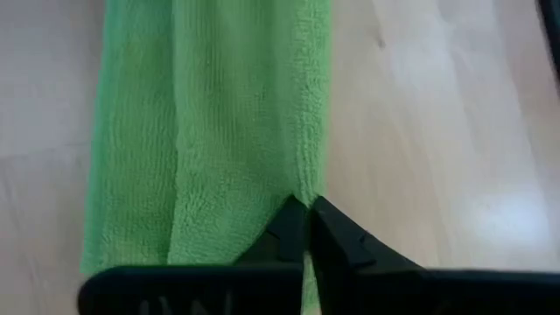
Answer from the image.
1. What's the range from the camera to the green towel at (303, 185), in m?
0.104 metres.
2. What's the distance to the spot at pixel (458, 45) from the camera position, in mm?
174 millimetres.
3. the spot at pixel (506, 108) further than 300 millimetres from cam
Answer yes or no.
No.
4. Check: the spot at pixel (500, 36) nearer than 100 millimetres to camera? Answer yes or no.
No.
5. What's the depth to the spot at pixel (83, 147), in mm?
115 millimetres.
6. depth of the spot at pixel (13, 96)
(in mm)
109 millimetres.
